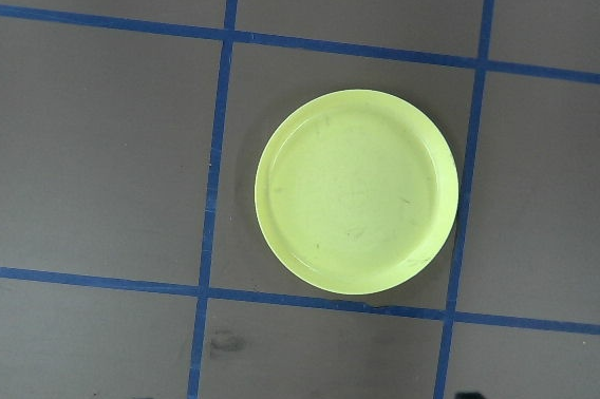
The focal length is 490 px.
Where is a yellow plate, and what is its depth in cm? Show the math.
Pixel: (355, 190)
Edges: (356, 90), (356, 295)
Size in pixels = 295 − 90 = 205 px
Physical size ≈ 18.6 cm
Depth = focal length × physical size / size in pixels = 490 × 18.6 / 205 = 44.5 cm
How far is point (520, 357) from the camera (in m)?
0.477
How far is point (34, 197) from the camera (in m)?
0.451
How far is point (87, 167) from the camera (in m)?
0.450
